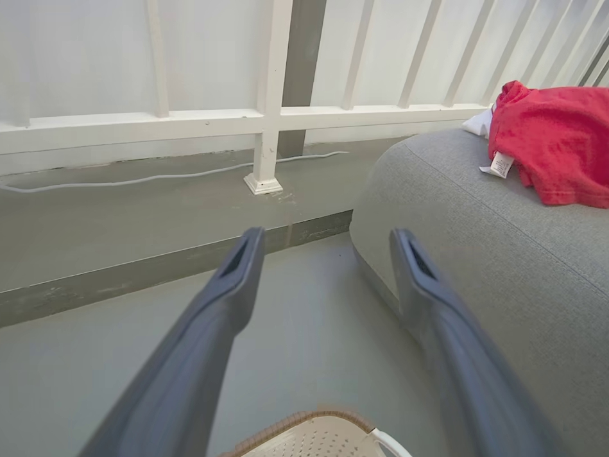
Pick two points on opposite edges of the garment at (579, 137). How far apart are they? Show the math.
Physical size ~ 14.3 cm
Opposite edges: (575, 202), (583, 87)
Size in pixels = sqrt((583 - 575)**2 + (202 - 87)**2) = 115 px
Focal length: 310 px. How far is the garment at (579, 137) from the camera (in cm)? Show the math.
Distance from the camera = focal length * physical size / size in pixels = 310 * 14.3 / 115 = 38.5 cm
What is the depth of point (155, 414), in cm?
5.3
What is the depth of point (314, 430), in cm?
32.4
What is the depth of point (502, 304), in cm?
36.4
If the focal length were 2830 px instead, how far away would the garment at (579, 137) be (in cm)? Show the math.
Distance from the camera = focal length * physical size / size in pixels = 2830 * 14.3 / 115 = 351.9 cm
